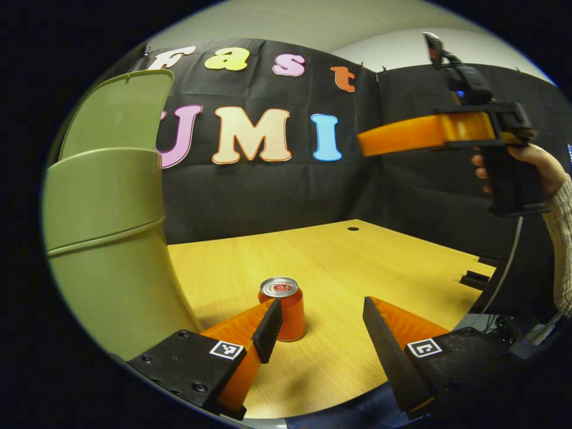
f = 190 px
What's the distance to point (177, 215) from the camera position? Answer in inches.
25.1

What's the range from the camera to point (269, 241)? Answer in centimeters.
68.1

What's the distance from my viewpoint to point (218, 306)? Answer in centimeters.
30.3

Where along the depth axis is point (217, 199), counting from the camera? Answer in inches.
27.1

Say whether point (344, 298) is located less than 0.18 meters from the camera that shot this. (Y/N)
N

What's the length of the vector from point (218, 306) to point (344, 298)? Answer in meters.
0.240

